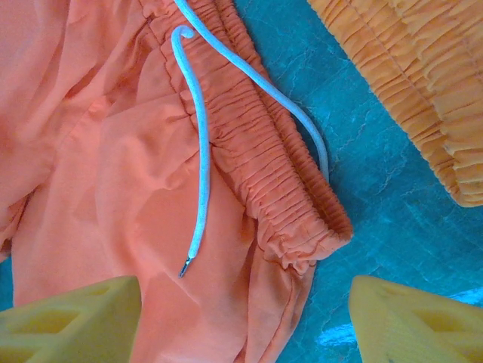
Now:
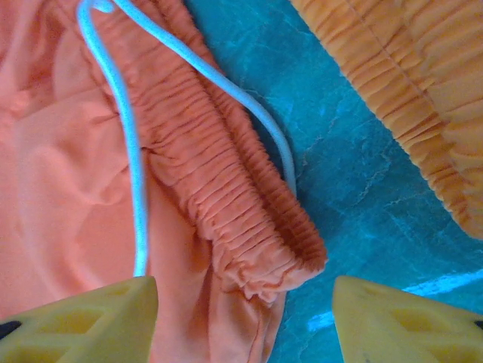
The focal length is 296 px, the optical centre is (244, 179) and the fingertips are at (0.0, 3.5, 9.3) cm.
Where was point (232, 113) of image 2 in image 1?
[280, 118]
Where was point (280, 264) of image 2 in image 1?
[315, 233]
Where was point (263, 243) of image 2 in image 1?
[303, 216]
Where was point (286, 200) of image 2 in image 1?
[321, 186]
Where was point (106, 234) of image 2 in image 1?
[164, 214]
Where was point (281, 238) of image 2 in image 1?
[317, 213]
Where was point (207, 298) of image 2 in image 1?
[250, 266]
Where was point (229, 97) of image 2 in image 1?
[279, 105]
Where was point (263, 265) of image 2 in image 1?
[300, 235]
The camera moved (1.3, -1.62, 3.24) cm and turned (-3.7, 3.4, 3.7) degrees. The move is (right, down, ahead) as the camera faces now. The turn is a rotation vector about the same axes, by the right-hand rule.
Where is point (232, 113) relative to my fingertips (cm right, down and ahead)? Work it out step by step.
Same point in image 1: (280, 118)
Lens distortion: small
Corrected for the turn = (280, 118) rotated by (3.7, -3.4, -3.7) degrees = (258, 96)
Shift in x = 258 - 232 = 26 px
Pixels from centre = 258 - 244 = 14 px
Depth = (focal length * move right - pixels from centre * move ahead) / shift = (296 * 1.3 - 14 * 3.24) / 26 = (384.8 - 45.36) / 26 = 339.44 / 26 = 13.1 cm
Right of the camera = (x - centre x) * depth / focal length = (232 - 244) * 13.1 / 296 = -0.5 cm
Down from the camera = (y - centre y) * depth / focal length = (113 - 179) * 13.1 / 296 = -2.9 cm
Offset = (right, down, depth) - fingertips = (-0.5, -2.9, 13.1) - (0.0, 3.5, 9.3) = (-0.5, -6.4, 3.8) cm
Between the fingers? no
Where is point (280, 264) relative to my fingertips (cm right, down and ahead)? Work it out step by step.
Same point in image 1: (315, 233)
Lens distortion: small
Corrected for the turn = (315, 233) rotated by (3.7, -3.4, -3.7) degrees = (299, 209)
Shift in y = 209 - 264 = -55 px
Pixels from centre = 209 - 179 = 30 px
Depth = (focal length * move down - pixels from centre * move ahead) / shift = (296 * (-1.62) - 30 * 3.24) / (-55) = (-479.52 - 97.2) / (-55) = -576.72 / (-55) = 10.5 cm
Right of the camera = (x - centre x) * depth / focal length = (280 - 244) * 10.5 / 296 = 1.3 cm
Down from the camera = (y - centre y) * depth / focal length = (264 - 179) * 10.5 / 296 = 3.0 cm
Offset = (right, down, depth) - fingertips = (1.3, 3.0, 10.5) - (0.0, 3.5, 9.3) = (1.3, -0.5, 1.2) cm
Between the fingers? maybe
